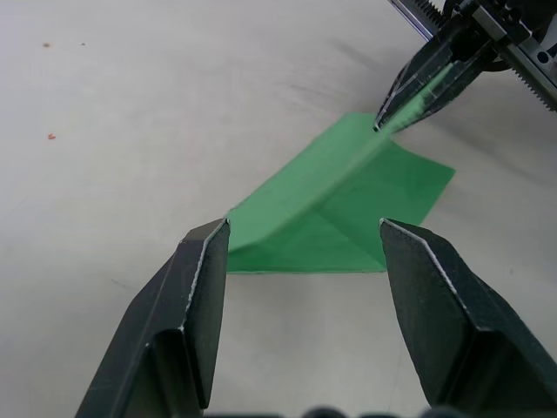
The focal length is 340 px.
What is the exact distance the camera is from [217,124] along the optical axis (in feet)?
0.629

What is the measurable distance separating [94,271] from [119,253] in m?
0.011

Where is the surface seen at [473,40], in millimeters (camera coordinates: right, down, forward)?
(100, -85, 172)

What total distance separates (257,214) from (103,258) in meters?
0.069

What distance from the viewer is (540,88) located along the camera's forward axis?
167 mm

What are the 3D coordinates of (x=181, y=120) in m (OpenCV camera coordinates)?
(-0.054, -0.048, 0.189)

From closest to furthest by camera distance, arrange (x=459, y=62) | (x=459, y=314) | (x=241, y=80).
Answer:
(x=459, y=314), (x=459, y=62), (x=241, y=80)

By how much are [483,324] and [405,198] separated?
137mm

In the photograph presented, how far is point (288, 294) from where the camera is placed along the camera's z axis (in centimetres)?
14.3

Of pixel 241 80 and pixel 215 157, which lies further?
pixel 241 80

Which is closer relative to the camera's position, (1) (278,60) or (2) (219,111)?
(2) (219,111)

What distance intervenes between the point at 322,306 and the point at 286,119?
11.2cm

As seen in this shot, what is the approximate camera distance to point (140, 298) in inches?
2.52

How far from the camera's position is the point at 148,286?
66 mm

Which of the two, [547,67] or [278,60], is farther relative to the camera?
[278,60]

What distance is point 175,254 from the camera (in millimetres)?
72

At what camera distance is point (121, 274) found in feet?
0.449

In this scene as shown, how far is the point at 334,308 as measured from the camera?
14.3 centimetres

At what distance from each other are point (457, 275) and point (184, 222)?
0.118 metres

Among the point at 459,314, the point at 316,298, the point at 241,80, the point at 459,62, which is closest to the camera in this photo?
the point at 459,314

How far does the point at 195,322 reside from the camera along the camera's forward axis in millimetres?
62

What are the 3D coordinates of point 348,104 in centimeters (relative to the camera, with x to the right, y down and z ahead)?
(4.5, -6.7, 22.0)
